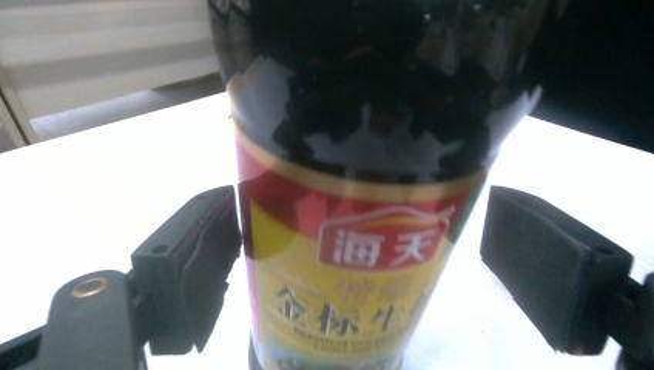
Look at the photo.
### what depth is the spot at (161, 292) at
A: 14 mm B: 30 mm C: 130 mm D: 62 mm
D

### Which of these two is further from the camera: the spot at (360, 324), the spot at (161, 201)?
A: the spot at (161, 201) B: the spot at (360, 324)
A

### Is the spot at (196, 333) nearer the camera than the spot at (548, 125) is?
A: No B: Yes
B

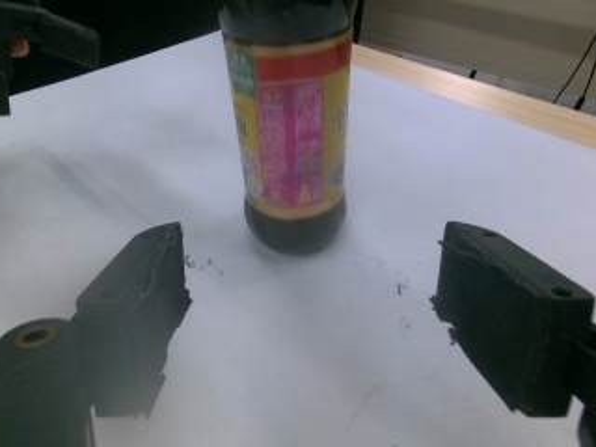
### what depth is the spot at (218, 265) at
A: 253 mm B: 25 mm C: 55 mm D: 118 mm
A

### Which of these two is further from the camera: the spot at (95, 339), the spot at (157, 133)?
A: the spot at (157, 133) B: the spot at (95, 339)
A

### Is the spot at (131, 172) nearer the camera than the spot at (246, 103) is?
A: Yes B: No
B

